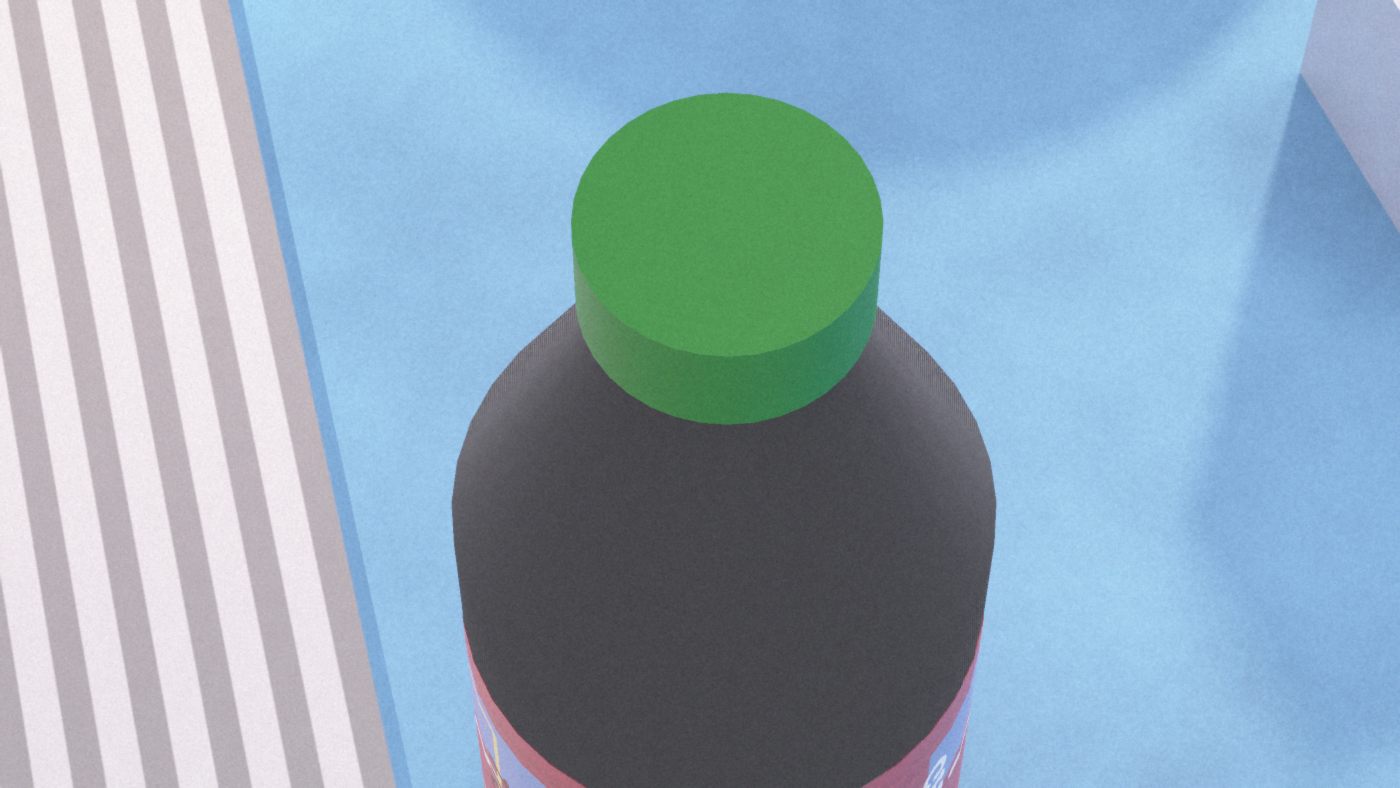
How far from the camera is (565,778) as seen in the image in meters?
0.400

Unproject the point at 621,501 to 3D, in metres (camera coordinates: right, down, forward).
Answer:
(-0.008, 0.011, 0.364)

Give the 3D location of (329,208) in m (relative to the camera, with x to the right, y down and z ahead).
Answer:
(-0.059, -0.029, 0.569)

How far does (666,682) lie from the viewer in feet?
1.231

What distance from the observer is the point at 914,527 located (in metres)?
0.375

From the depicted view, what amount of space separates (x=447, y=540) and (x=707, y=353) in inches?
8.15

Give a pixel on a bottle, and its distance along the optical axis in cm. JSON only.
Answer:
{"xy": [723, 487], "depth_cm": 35.9}

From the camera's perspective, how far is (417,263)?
1.851 feet

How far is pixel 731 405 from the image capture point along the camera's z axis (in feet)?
1.135

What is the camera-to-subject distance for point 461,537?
39.0cm

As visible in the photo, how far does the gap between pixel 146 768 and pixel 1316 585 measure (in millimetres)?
793

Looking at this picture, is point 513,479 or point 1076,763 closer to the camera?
point 513,479

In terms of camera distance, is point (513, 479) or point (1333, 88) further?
point (1333, 88)

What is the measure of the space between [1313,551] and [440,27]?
0.165m

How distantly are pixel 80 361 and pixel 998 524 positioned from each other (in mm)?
856

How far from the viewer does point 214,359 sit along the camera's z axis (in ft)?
4.433

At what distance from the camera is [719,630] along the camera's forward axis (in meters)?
0.370

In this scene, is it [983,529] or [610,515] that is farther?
[983,529]
